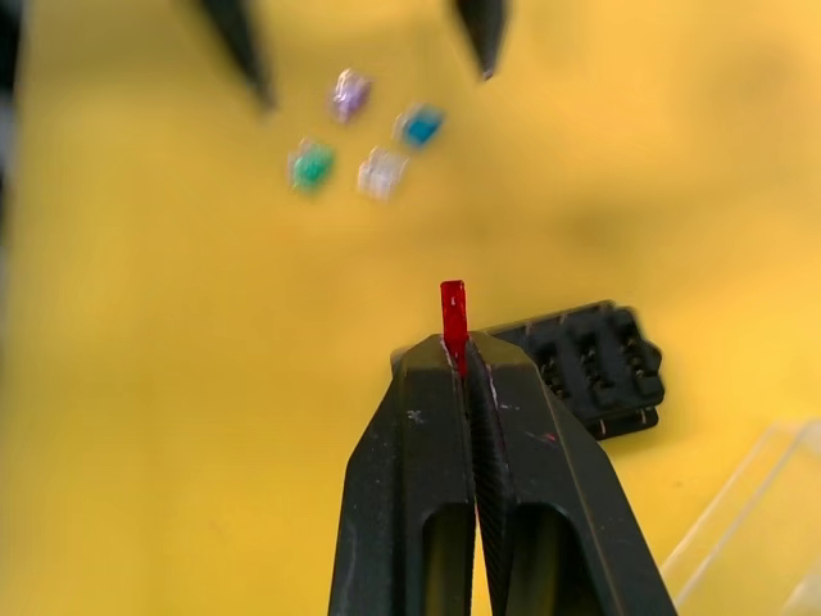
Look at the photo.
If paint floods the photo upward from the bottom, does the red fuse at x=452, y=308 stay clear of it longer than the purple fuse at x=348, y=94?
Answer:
no
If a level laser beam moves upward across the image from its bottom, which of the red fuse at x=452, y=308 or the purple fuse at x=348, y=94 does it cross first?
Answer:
the red fuse
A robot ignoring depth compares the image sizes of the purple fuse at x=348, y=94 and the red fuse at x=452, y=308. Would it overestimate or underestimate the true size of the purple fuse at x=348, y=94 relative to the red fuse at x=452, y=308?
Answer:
underestimate
